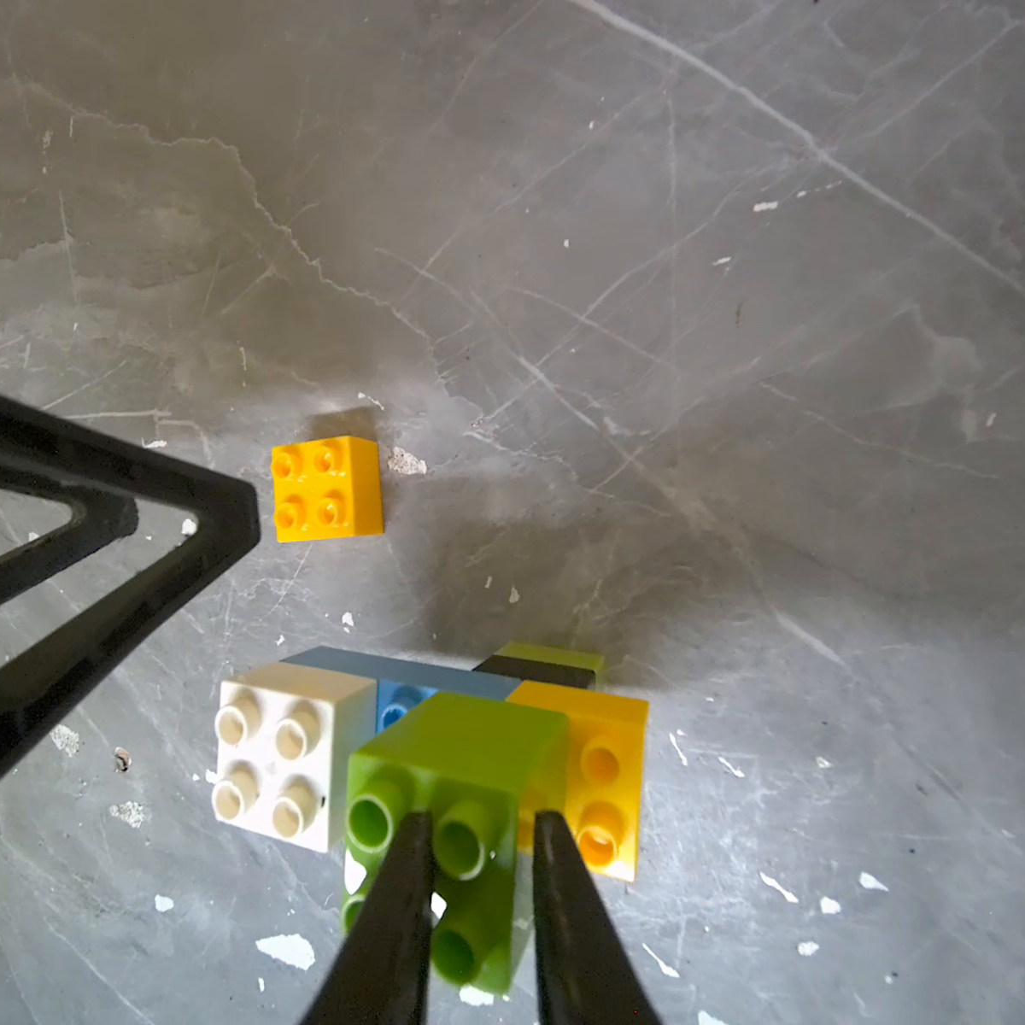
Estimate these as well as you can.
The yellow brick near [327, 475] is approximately 1.3 inches in width.
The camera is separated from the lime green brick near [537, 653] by 6.6 inches.
